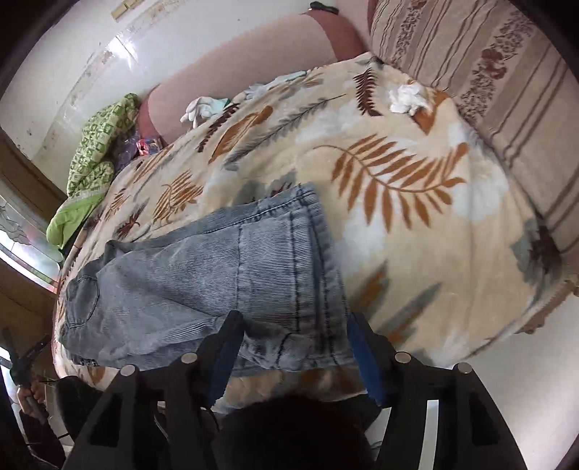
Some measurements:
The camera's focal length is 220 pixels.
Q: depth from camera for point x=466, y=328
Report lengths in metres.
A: About 0.125 metres.
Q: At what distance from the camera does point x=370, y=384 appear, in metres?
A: About 0.073 metres.
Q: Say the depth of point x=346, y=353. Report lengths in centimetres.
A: About 14.8 centimetres.
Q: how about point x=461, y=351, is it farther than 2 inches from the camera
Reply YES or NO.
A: YES.
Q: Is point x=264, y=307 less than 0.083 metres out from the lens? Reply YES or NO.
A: NO.
